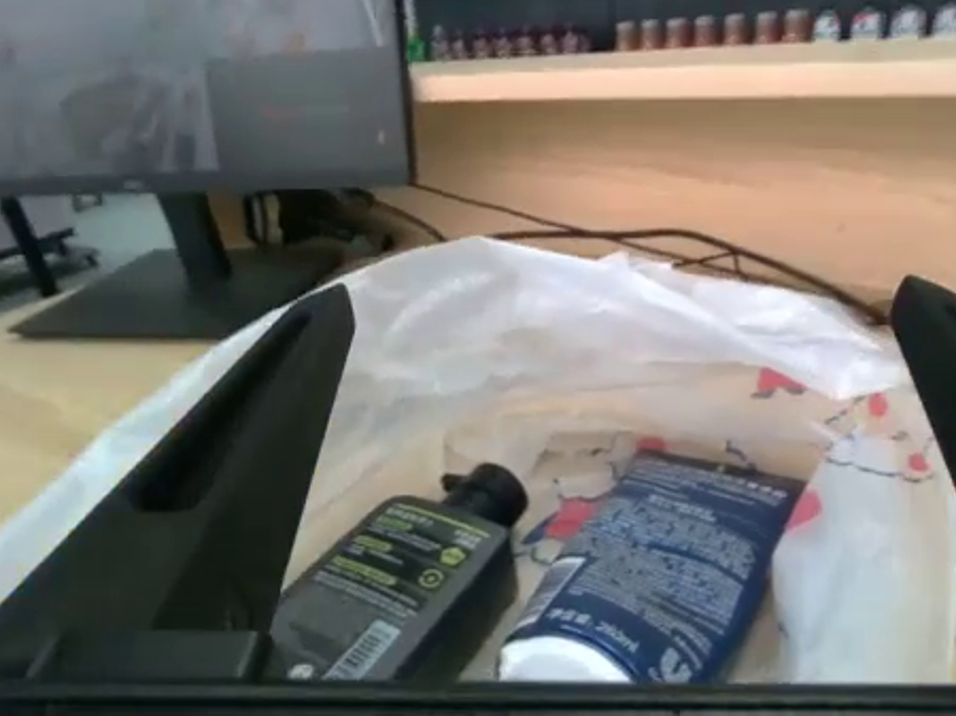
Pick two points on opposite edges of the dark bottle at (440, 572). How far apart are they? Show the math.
Real size ≈ 7.5 cm
Edge pixels: (310, 569), (514, 575)
Size in pixels = √((514 − 310)² + (575 − 569)²) = 204 px
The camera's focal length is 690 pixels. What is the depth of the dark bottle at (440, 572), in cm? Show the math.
Distance = focal length × real size / size in pixels = 690 × 7.5 / 204 = 25.4 cm
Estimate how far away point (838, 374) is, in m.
0.295
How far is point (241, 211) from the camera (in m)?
0.701
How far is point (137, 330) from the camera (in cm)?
56.8
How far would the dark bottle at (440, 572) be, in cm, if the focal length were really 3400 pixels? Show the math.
Distance = focal length × real size / size in pixels = 3400 × 7.5 / 204 = 125.0 cm
